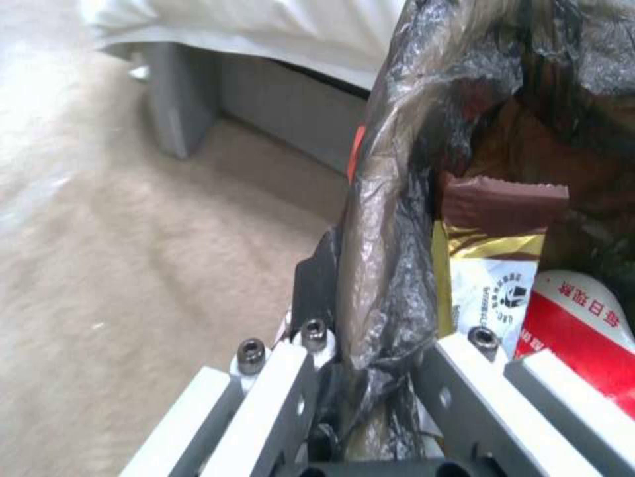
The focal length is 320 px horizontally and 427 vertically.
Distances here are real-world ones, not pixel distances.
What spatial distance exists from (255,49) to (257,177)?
0.289 meters

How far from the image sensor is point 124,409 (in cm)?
40.0

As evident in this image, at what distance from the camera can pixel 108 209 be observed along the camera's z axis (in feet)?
1.815

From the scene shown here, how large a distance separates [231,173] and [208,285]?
0.678 feet

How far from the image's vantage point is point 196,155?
25.57 inches

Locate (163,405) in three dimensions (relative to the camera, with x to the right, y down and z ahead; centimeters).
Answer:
(-19.5, 15.5, 40.9)

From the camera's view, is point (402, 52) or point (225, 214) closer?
point (402, 52)

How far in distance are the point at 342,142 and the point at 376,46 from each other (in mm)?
238

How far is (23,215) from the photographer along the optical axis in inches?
20.38

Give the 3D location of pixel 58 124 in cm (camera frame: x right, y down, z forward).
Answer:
(-51.2, -17.5, 63.4)

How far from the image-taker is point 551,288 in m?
0.180

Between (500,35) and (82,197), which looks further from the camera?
(82,197)

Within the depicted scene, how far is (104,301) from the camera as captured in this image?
468mm

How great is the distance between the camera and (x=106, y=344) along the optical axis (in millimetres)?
438

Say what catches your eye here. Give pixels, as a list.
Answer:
- brown wrapper (505, 203)
- liner (380, 266)

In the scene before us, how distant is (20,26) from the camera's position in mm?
780

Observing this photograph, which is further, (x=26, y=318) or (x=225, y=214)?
(x=225, y=214)

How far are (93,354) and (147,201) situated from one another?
220 mm
